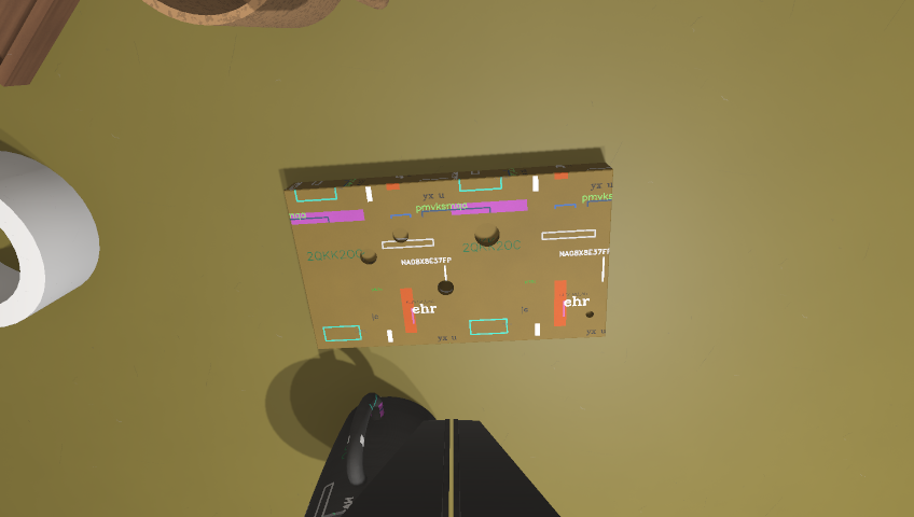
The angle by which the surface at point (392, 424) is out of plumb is 3 degrees.
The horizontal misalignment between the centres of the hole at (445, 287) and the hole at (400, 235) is 5 cm.
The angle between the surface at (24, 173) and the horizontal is 90 degrees.
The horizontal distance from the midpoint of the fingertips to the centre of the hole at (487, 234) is 3 cm.
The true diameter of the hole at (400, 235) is 1 cm.
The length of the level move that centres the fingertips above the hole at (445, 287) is 7 cm.
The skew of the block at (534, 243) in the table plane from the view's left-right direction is 4 degrees.
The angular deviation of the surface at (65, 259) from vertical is 0 degrees.
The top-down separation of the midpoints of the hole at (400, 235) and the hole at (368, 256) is 3 cm.
